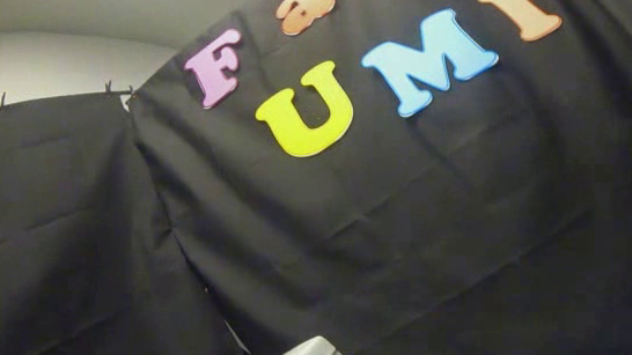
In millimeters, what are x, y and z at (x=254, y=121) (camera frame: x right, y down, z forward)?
(-234, -231, 1361)

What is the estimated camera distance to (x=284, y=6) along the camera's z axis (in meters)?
1.463

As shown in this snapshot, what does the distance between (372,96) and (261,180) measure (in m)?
0.469

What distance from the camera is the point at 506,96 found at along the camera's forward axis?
0.999 meters

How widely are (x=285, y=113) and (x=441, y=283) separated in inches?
32.34

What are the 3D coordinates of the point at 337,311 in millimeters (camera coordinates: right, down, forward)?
(49, 469, 1113)

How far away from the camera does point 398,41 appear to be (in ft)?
3.868

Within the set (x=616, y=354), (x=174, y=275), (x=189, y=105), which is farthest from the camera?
(x=189, y=105)

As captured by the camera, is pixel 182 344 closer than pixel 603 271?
No

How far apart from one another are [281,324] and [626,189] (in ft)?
3.855

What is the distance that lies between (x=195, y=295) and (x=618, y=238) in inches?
53.18

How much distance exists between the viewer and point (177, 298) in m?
1.142

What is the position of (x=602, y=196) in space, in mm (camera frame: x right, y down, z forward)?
(782, 30, 837)

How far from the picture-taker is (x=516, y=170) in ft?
3.112

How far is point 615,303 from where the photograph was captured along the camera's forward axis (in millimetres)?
787

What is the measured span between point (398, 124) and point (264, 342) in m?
0.906

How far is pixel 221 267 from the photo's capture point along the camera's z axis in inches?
49.09

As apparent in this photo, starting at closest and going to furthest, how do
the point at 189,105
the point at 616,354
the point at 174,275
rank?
the point at 616,354, the point at 174,275, the point at 189,105

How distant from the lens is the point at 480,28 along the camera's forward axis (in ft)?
3.531

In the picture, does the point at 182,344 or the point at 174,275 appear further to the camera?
the point at 174,275

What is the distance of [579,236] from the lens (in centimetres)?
85.0

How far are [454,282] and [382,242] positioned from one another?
0.250 m

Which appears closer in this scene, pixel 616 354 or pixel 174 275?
pixel 616 354
